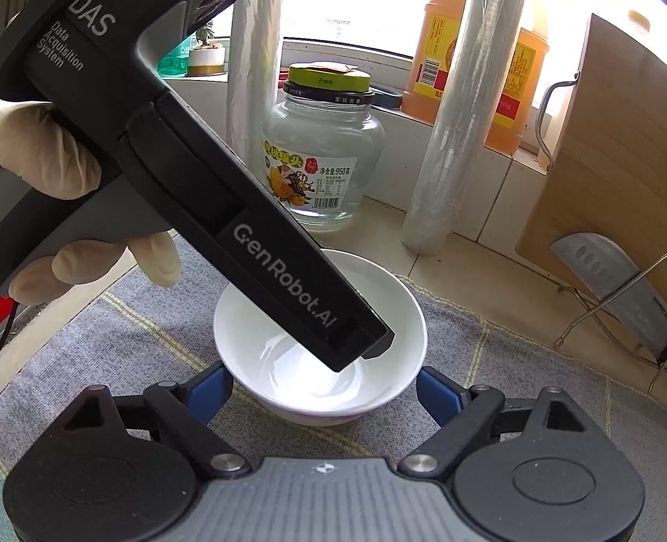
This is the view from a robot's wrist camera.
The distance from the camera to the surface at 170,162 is 5.9 cm.
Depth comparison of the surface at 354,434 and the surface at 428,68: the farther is the surface at 428,68.
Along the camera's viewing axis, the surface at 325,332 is 8.2 cm out.
